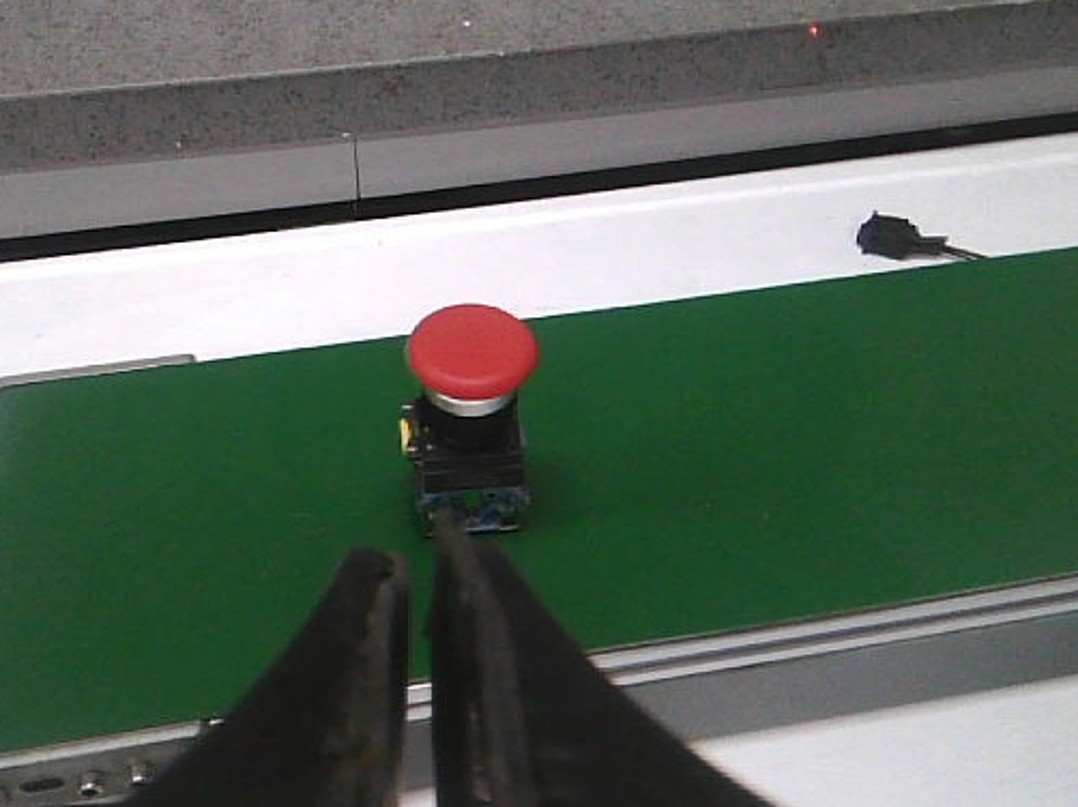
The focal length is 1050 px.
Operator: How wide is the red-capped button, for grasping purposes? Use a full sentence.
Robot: The width of the red-capped button is 3.9 centimeters.
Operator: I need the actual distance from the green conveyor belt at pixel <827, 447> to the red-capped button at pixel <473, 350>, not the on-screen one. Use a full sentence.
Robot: The real-world distance between the green conveyor belt at pixel <827, 447> and the red-capped button at pixel <473, 350> is approximately 14.5 centimeters.
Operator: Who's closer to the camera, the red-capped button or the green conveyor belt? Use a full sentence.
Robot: The red-capped button and the green conveyor belt differ in depth, and the closer of them is the red-capped button.
